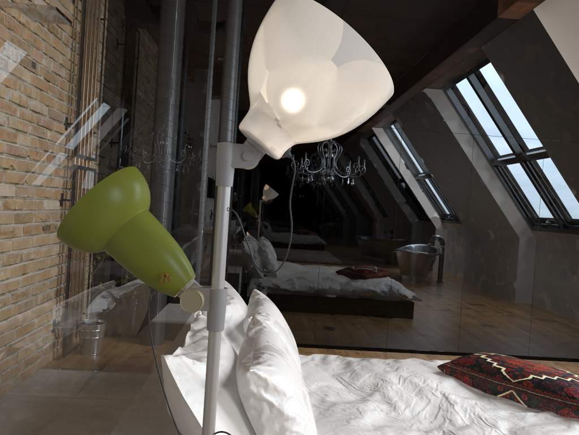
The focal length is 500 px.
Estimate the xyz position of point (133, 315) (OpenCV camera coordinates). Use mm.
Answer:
(-538, 336, 1726)

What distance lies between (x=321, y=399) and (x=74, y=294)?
1354 mm

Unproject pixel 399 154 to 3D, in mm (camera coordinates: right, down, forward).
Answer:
(989, -567, 4510)

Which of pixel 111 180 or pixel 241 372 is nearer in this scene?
pixel 111 180

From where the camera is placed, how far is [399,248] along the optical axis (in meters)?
4.53

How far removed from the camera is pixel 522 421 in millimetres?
2171

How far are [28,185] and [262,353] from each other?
949 mm

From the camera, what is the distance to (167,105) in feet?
6.78

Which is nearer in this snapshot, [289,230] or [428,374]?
[428,374]

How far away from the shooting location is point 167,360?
1.31 metres

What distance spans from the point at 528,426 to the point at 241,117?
10.7 ft

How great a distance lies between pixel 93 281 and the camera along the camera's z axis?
1292 millimetres

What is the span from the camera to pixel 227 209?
2.87ft

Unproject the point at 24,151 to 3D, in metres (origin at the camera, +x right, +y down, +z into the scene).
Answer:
(-0.47, -0.12, 0.88)

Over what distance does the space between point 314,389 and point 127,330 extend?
0.99 meters

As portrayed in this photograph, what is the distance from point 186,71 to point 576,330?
166 inches

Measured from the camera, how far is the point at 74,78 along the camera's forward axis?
108 cm

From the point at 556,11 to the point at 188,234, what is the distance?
12.2ft

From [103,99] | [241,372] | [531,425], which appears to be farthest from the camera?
[531,425]

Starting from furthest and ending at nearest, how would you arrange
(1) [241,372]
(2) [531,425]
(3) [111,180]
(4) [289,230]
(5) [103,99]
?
(4) [289,230] → (2) [531,425] → (1) [241,372] → (5) [103,99] → (3) [111,180]

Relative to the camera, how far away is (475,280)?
4569mm

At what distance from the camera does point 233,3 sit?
13.7ft

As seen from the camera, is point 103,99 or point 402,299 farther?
point 402,299
